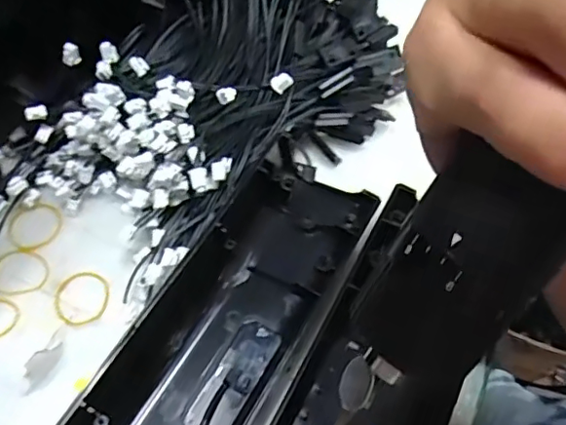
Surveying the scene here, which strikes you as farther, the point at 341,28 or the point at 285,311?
the point at 341,28

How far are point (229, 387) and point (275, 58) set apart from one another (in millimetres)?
195

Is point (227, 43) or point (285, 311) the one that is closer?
point (285, 311)

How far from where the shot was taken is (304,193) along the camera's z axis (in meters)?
0.330

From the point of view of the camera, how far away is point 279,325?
290 mm

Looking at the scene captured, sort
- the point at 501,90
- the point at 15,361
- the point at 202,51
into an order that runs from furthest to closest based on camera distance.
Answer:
1. the point at 202,51
2. the point at 15,361
3. the point at 501,90

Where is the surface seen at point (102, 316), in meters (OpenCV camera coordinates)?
(-0.096, 0.055, 0.294)

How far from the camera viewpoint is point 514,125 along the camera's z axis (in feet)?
0.346

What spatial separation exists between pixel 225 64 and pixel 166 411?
7.84 inches

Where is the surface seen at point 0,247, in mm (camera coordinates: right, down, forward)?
(-158, 19, 308)

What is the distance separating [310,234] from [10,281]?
166 millimetres

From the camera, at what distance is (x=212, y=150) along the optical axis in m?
0.312

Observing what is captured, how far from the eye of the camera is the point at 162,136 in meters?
0.295

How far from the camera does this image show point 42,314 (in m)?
0.292

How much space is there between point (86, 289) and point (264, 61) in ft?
0.550

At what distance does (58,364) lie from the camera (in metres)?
0.279

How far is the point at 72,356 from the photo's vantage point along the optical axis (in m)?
0.282

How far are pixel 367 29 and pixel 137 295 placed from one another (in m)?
0.222

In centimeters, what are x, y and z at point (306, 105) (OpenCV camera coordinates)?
(1.4, -6.4, 33.6)

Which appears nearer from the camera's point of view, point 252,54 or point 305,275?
point 305,275

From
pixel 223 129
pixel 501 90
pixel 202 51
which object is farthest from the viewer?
pixel 202 51

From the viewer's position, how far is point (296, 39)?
34.1 centimetres

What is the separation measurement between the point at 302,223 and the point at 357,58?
11.4cm
